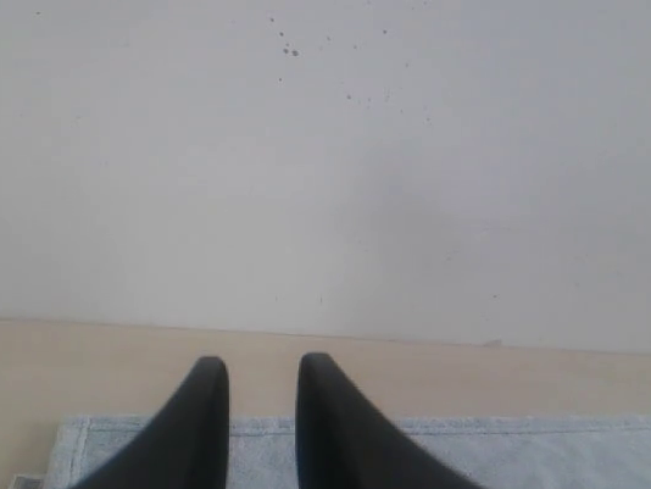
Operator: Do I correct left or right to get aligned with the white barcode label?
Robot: left
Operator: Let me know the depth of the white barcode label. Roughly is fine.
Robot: 419 mm
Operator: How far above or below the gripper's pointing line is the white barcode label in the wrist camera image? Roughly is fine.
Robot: down 219 mm
